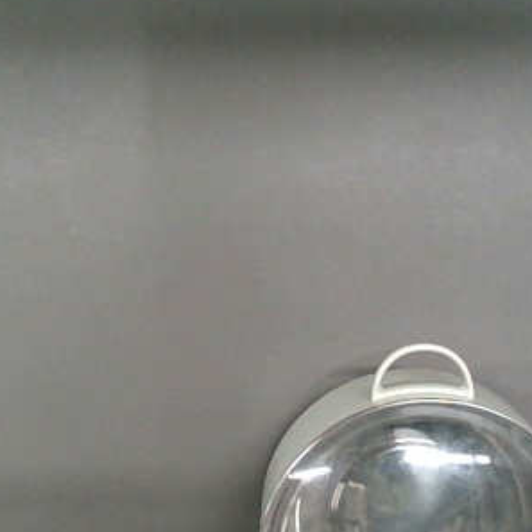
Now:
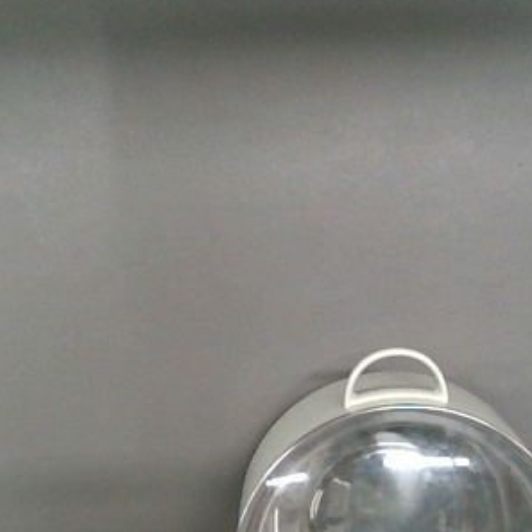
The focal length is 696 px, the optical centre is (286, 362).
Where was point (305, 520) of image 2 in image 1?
[326, 513]
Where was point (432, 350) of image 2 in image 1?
[457, 348]
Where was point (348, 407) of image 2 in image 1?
[375, 400]
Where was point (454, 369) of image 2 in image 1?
[476, 369]
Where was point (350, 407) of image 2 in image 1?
[377, 400]
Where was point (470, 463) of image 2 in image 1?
[491, 459]
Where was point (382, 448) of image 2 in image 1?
[402, 444]
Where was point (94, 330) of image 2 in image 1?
[122, 321]
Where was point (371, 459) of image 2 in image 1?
[391, 455]
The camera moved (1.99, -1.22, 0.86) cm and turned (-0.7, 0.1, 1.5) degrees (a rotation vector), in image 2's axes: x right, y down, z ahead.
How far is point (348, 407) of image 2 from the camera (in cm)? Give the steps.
Match in image 1: (375, 400)
Lens distortion: small
Corrected for the turn = (375, 400) rotated by (0.7, -0.1, -1.5) degrees = (375, 389)
Shift in x = 375 − 348 = 27 px
Pixels from centre = 375 − 286 = 89 px
Depth = (focal length × move right − pixels from centre × move ahead) / shift = (696 × 1.99 − 89 × 0.86) / 27 = (1385.04 − 76.54) / 27 = 1308.5 / 27 = 48.5 cm
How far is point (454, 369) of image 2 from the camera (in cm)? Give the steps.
Match in image 1: (476, 369)
Lens distortion: small
Corrected for the turn = (476, 369) rotated by (0.7, -0.1, -1.5) degrees = (475, 356)
Shift in x = 475 − 454 = 21 px
Pixels from centre = 475 − 286 = 189 px
Depth = (focal length × move right − pixels from centre × move ahead) / shift = (696 × 1.99 − 189 × 0.86) / 21 = (1385.04 − 162.54) / 21 = 1222.5 / 21 = 58.2 cm
